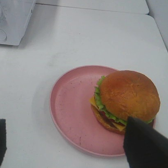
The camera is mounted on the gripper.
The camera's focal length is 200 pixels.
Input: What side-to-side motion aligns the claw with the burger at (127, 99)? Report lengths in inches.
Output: I need to move sideways to line up with the burger at (127, 99), and the move is 4.0 in right.
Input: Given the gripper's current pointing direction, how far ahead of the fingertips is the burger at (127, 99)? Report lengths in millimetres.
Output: Projected onto the approach axis, the distance from the fingertips to the burger at (127, 99) comes to 191 mm.
